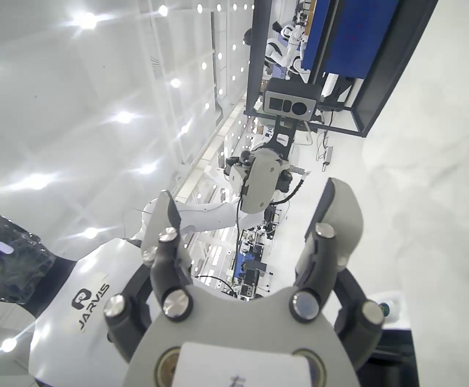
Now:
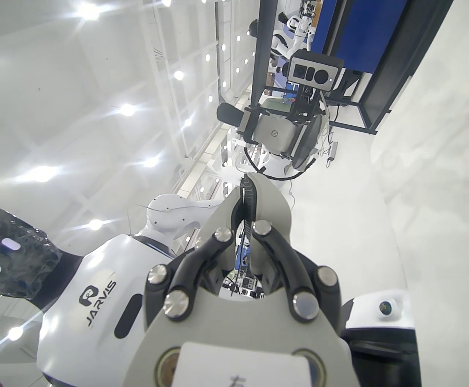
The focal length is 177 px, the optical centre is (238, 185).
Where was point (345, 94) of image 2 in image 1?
[338, 99]
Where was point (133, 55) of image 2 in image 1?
[130, 63]
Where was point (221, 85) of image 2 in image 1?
[217, 93]
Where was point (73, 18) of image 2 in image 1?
[71, 27]
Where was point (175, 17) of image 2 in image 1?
[172, 27]
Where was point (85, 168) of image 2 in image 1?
[81, 175]
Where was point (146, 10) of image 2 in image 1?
[143, 20]
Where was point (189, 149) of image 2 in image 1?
[186, 156]
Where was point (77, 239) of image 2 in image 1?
[72, 247]
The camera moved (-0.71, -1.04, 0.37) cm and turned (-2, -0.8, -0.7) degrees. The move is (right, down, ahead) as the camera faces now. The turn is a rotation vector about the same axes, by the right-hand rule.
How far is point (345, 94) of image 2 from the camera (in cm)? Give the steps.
Same point in image 1: (338, 99)
Lens distortion: small
Corrected for the turn = (338, 99) rotated by (2, 0.8, 0.7) degrees = (344, 92)
Parallax in y = 92 - 94 = -2 px, too small to triangulate
Depth ≈ 201.1 cm
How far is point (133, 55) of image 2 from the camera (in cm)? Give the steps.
Same point in image 1: (130, 63)
Lens distortion: too large to triangulate
Depth ≈ 337.2 cm
